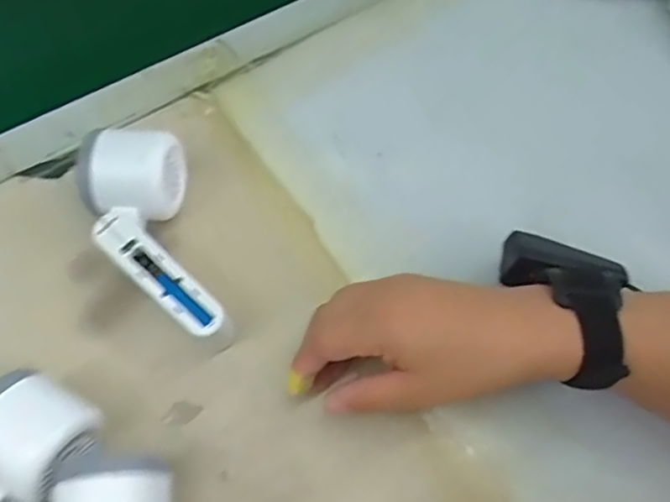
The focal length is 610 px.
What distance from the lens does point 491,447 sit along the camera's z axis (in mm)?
349

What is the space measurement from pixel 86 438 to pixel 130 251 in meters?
0.109

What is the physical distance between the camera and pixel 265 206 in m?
0.407

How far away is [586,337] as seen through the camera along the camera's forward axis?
1.009ft

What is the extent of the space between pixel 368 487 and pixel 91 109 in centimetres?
32.9

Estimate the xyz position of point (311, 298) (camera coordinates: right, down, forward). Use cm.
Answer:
(-1.4, 3.0, 38.2)

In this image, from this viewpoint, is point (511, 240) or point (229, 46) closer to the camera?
point (511, 240)

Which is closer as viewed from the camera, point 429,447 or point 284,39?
point 429,447

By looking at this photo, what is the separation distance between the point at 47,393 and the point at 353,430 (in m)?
0.172

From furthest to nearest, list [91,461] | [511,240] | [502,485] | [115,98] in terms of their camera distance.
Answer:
[115,98] > [511,240] > [502,485] > [91,461]

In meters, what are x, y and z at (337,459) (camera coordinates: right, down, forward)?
(0.001, 0.120, 0.352)

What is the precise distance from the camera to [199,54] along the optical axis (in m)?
0.477

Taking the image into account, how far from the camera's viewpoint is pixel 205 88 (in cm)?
45.9

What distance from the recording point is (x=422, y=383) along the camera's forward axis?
316 mm

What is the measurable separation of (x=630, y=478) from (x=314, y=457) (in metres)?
0.178

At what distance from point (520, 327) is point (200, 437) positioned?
19.2 cm

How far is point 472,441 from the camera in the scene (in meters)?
0.351

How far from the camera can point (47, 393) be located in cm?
33.4

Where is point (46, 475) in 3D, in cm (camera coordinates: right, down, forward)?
(-14.9, 11.6, 31.5)

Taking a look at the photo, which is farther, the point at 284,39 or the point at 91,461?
the point at 284,39

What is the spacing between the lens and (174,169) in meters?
0.402

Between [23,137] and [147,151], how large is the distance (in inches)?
5.37

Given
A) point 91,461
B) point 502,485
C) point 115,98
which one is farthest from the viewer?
point 115,98
